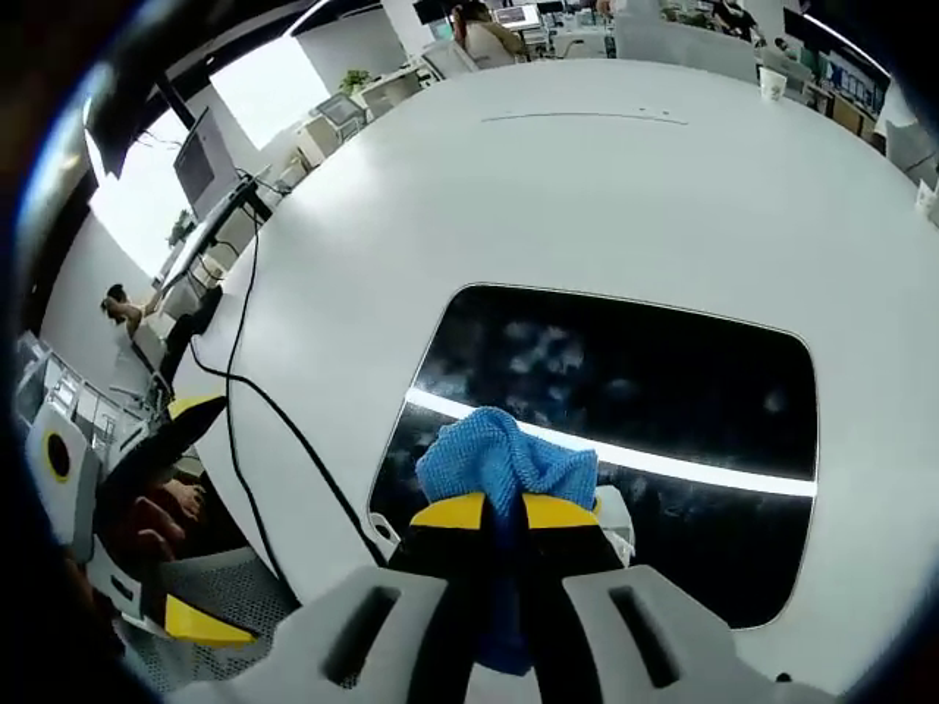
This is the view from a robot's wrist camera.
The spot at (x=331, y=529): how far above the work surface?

Its height is 0 millimetres.

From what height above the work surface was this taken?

The camera is at 143 millimetres.

